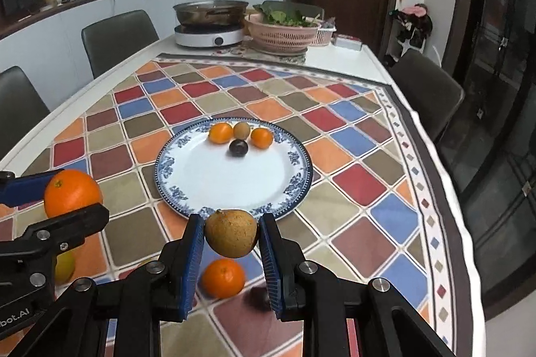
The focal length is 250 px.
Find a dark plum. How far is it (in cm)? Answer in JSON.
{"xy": [238, 148], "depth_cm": 35.0}
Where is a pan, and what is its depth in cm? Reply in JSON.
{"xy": [207, 15], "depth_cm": 67.0}
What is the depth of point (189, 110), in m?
0.46
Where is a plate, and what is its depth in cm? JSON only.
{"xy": [195, 175], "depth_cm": 33.2}
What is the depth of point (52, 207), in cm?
10.4
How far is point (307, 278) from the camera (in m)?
0.07
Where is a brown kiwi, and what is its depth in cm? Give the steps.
Position in the image: (230, 232)
Opposite edges: (231, 209), (231, 258)
Span in pixels = 258 - 209 = 49 px
Actual span ≈ 2.2 cm
Depth = focal length × actual span / span in pixels = 250 × 2.2 / 49 = 11.2 cm
